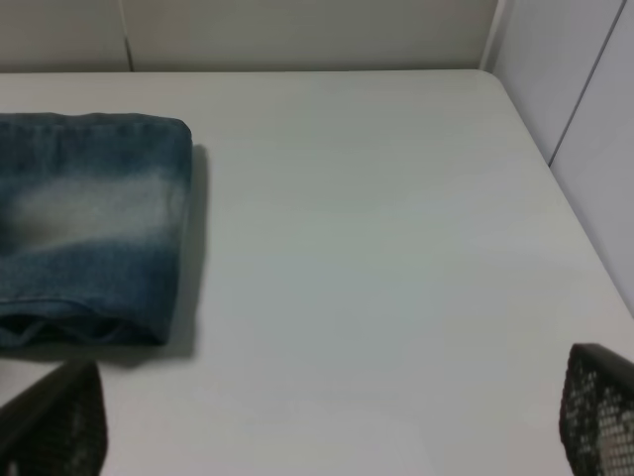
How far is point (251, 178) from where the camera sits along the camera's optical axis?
1.799 feet

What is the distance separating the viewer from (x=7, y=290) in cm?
40.5

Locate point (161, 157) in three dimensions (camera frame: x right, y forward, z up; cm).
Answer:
(-13.4, 50.8, 6.8)

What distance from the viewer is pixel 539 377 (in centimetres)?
42.2

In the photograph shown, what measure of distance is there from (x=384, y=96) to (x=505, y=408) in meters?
0.368

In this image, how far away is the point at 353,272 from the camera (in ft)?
1.572

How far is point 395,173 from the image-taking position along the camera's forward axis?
567 mm

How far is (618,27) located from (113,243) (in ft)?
1.402

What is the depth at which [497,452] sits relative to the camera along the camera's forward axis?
0.381 m

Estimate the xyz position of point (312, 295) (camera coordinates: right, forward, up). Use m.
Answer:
(-0.006, 0.461, -0.044)

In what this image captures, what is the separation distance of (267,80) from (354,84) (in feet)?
0.309

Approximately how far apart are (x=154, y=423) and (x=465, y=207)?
0.317m

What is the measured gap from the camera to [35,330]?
1.287ft

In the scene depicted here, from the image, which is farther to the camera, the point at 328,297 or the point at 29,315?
the point at 328,297

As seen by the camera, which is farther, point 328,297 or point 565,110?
point 565,110

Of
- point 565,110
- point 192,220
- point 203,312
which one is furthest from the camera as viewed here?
point 565,110

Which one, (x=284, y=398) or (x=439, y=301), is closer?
(x=284, y=398)

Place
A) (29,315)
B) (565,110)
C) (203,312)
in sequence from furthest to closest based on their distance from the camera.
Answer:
(565,110) → (203,312) → (29,315)

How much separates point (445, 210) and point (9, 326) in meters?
0.352

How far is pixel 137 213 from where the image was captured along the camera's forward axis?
1.529 ft

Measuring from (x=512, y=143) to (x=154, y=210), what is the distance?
0.360m

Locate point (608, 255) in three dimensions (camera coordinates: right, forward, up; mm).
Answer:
(242, 511, -15)

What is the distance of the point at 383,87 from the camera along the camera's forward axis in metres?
0.664
